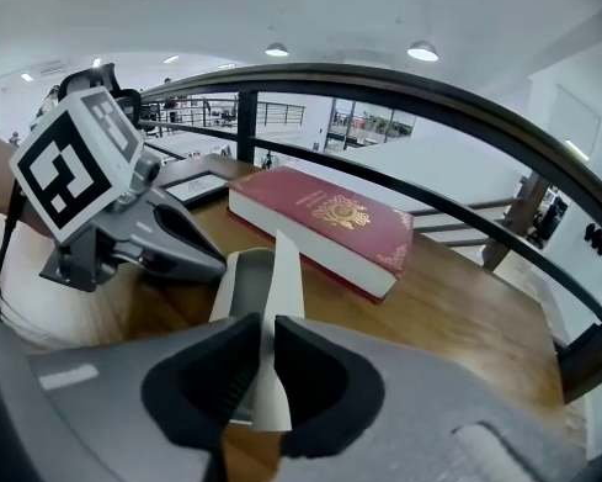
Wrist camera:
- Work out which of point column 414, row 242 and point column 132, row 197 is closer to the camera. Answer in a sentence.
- The nearer one is point column 132, row 197.
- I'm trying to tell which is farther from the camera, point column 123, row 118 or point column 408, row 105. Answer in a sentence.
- Point column 408, row 105 is more distant.
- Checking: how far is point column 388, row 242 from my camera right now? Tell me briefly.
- Estimated at 22.4 cm.
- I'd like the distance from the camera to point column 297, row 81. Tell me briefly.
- 37.8 cm or so.
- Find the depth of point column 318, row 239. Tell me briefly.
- Somewhere near 22.6 cm.
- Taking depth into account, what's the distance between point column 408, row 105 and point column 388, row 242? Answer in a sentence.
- The distance is about 30.6 cm.
